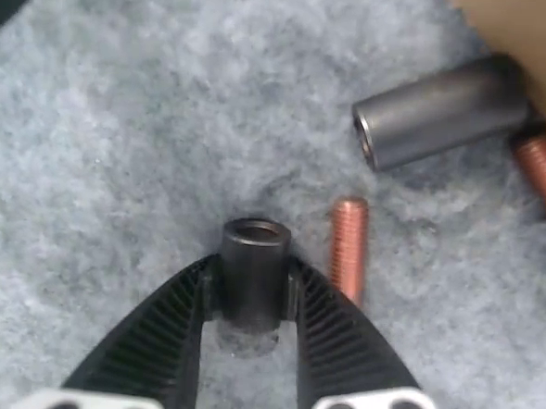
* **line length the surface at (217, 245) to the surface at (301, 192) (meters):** 0.03
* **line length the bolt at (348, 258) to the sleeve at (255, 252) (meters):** 0.03
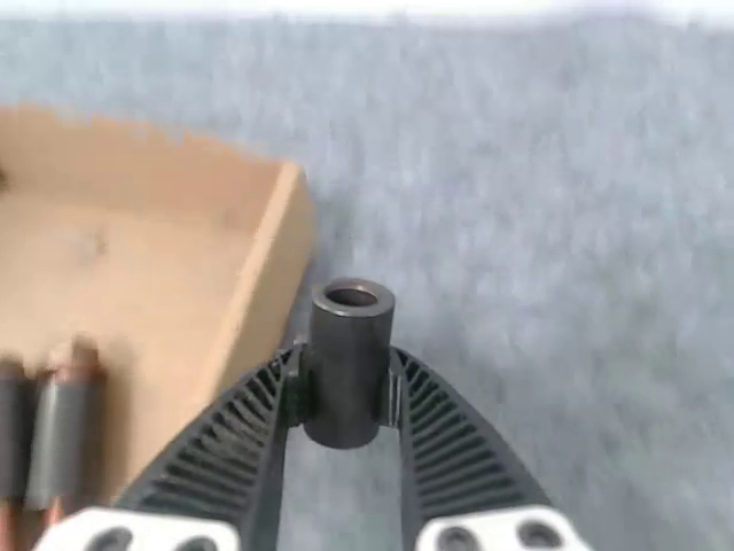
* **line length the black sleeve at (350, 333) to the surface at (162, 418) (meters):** 0.11
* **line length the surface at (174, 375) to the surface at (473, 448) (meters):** 0.13
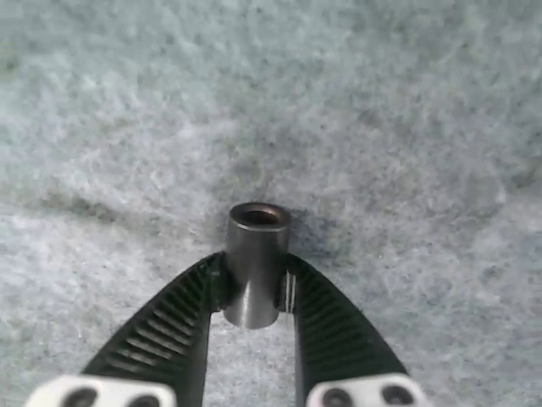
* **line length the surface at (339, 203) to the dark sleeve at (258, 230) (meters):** 0.03
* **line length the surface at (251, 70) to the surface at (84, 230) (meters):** 0.07
